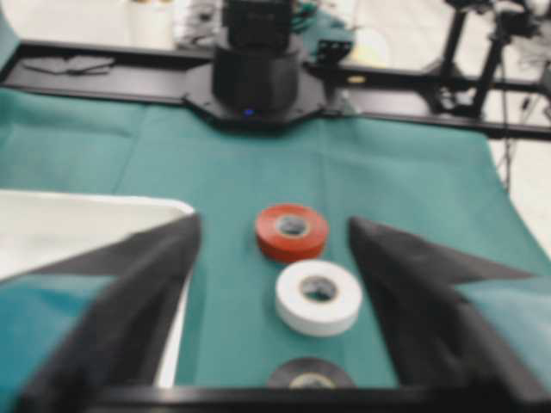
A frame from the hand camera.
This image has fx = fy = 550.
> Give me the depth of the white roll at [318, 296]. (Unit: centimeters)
50.5
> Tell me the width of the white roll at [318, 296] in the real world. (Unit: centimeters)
7.4
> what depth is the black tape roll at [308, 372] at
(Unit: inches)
16.3
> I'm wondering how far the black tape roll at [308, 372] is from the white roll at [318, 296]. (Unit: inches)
4.0
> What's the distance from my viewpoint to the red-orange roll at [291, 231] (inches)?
22.0
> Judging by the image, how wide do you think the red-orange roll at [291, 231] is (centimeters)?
7.3
